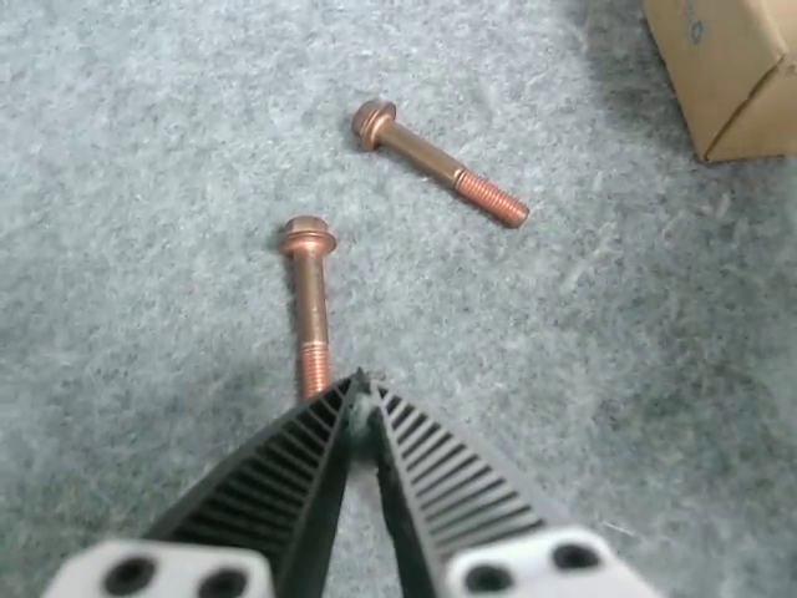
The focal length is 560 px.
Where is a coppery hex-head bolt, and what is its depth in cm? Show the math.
Location: (375, 125)
Edges: (357, 110), (509, 226)
Apparent size = sqrt((509 - 357)^2 + (226 - 110)^2) = 191 px
Physical size ≈ 7.3 cm
Depth = focal length * physical size / apparent size = 560 * 7.3 / 191 = 21.4 cm
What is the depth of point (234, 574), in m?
0.069
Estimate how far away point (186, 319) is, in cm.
20.3
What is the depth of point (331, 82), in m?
0.242
